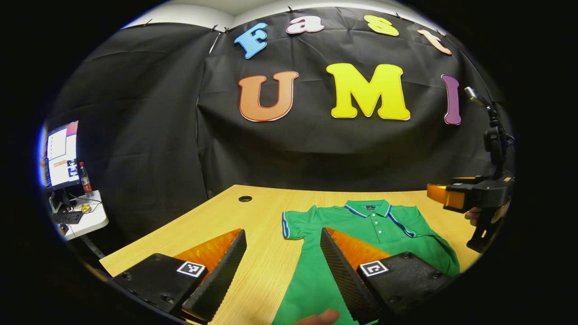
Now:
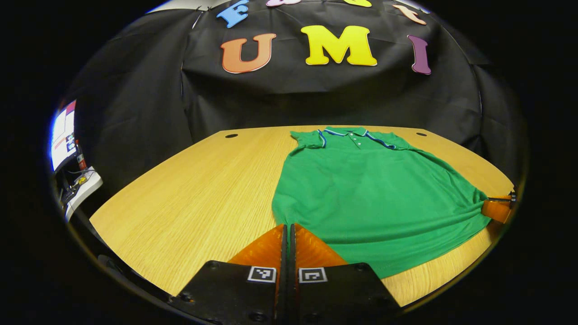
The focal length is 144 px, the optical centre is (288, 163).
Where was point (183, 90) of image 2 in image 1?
[198, 128]
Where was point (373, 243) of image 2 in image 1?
out of view
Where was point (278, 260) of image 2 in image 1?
on the gripper
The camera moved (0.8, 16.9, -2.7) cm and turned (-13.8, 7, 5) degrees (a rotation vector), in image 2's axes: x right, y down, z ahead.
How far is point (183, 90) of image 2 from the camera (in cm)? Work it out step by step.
In image 1: (198, 128)
Lens distortion: too large to triangulate
Estimated depth ≈ 60.3 cm
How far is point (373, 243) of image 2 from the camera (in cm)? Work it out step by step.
In image 1: out of view, so can't triangulate
Estimated depth ≈ 11.5 cm
